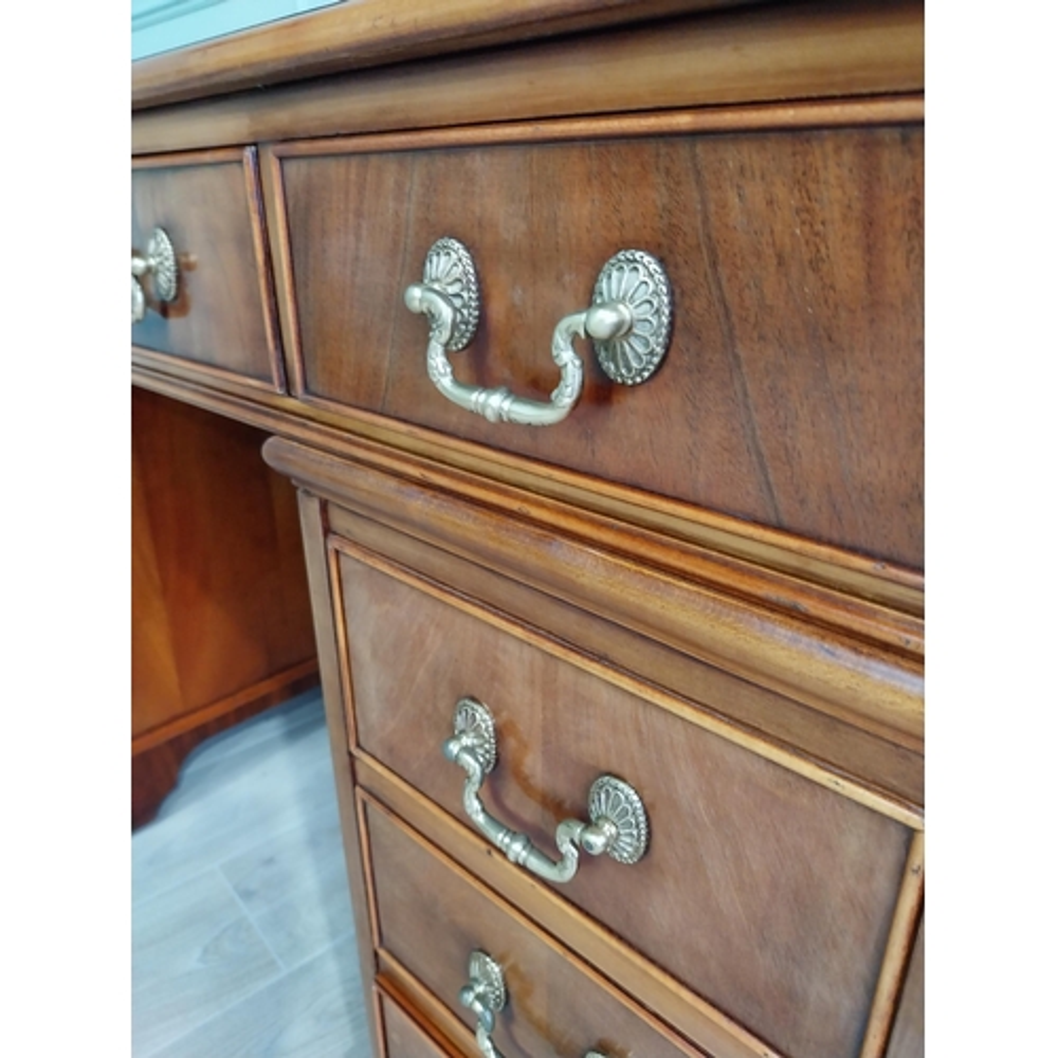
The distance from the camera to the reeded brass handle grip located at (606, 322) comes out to forty-six centimetres.
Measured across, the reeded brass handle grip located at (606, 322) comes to nine centimetres.
